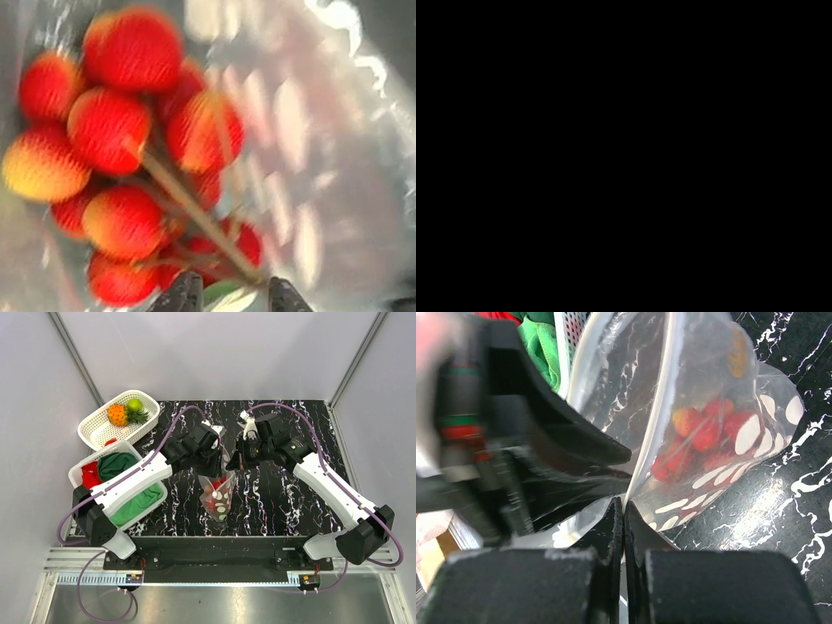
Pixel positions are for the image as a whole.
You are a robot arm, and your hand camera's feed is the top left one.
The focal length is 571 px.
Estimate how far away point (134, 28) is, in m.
0.254
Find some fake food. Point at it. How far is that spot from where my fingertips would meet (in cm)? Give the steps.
Where the fingertips would meet: at (238, 281), depth ~ 14.9 cm
Fake food: at (127, 159), depth ~ 25.8 cm
Ahead = object depth - fingertip depth = 25.8 - 14.9 = 10.9 cm
Right of the fingertips ~ -5.2 cm
Down from the fingertips ~ -4.1 cm
Straight-line distance = sqrt(ahead**2 + right**2 + down**2) = sqrt(10.9**2 + (-5.2)**2 + (-4.1)**2) = 12.8 cm
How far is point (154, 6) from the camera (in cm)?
31.2
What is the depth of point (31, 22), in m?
0.294
